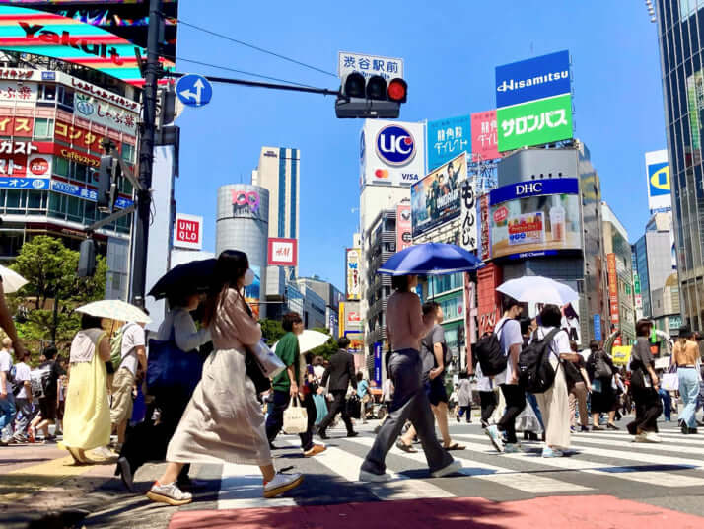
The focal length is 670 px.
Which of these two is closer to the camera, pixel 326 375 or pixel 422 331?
pixel 422 331

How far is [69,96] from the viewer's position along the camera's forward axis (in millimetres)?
47312

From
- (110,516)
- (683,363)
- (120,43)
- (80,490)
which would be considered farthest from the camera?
(120,43)

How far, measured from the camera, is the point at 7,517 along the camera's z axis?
9.09 feet

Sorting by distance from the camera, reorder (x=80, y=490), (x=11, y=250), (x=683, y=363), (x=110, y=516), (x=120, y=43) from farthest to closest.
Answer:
(x=120, y=43)
(x=11, y=250)
(x=683, y=363)
(x=80, y=490)
(x=110, y=516)

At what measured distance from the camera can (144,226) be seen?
941 centimetres

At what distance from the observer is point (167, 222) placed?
24016 mm

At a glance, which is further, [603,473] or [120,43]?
[120,43]

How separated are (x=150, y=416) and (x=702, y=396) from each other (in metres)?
11.2

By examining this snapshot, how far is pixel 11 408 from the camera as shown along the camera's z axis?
34.9 feet

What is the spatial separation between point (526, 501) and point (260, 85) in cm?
701

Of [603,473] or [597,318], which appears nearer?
[603,473]

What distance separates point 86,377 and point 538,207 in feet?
155

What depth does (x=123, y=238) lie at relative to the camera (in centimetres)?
4900

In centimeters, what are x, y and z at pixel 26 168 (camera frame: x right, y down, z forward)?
(-2167, -639, 4456)

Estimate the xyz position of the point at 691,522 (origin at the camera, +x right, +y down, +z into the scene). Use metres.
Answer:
(1.70, 1.29, 3.35)

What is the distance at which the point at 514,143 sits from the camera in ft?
184

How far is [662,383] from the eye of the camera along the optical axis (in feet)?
43.9

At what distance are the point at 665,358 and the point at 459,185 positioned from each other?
146ft

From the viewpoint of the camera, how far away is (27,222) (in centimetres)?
4381

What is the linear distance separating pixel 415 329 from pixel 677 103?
47.4m

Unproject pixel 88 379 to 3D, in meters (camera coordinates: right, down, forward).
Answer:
(-2.71, 1.18, 6.88)

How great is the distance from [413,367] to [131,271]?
18.9 ft
